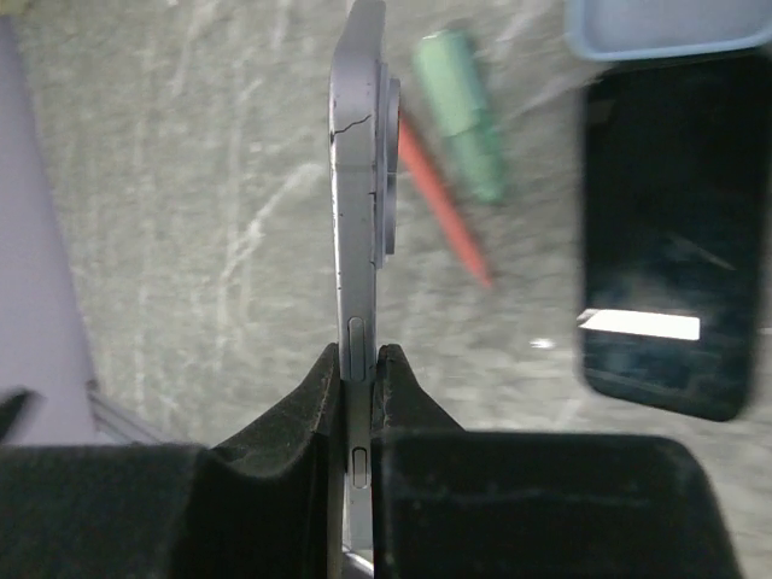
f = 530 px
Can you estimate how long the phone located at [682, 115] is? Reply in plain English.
That's around 14.5 centimetres.
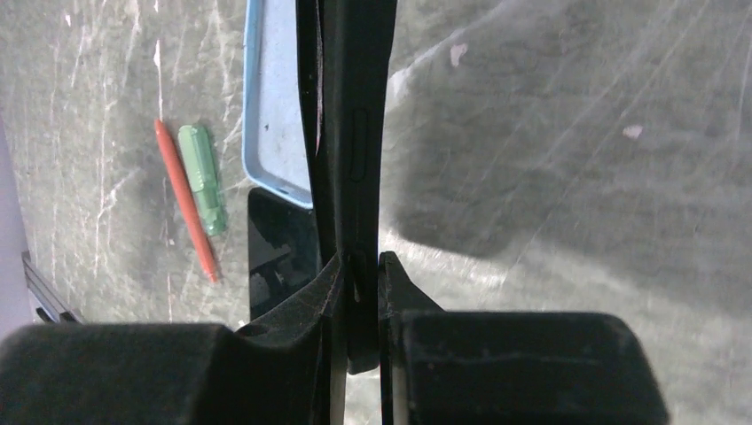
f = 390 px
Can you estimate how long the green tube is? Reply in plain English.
That's around 8.4 centimetres.
